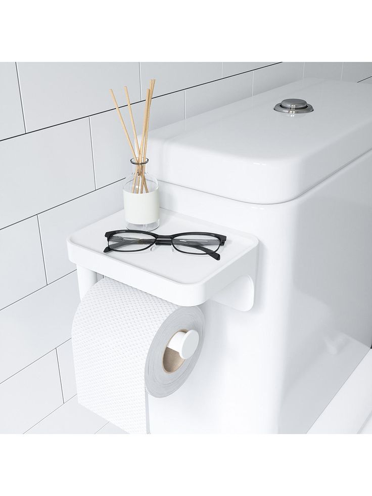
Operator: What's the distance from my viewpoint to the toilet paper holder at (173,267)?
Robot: 33.4 inches
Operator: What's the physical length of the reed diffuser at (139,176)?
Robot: 6.3 inches
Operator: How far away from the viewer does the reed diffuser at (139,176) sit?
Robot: 35.3 inches
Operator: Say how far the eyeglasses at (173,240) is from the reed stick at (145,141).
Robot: 4.5 inches
